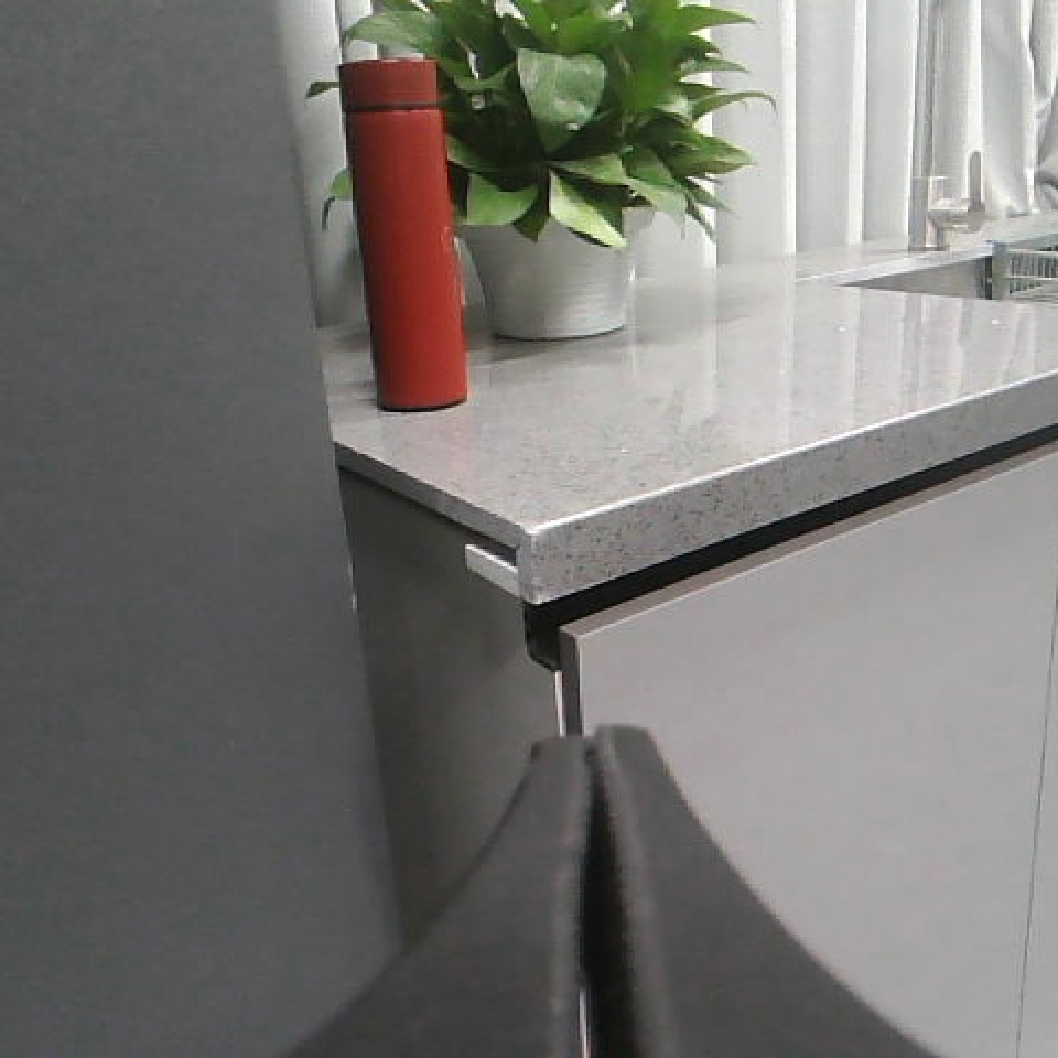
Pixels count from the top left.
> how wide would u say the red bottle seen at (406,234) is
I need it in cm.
Best guess: 6.7 cm.
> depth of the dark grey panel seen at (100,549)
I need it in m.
It's about 0.477 m away.
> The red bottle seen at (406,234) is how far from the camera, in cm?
77.5 cm from the camera.
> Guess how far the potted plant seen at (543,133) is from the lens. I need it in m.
Close to 0.920 m.
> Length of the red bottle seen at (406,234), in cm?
close to 24.7 cm
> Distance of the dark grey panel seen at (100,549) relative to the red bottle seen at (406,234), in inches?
Just about 14.8 in.
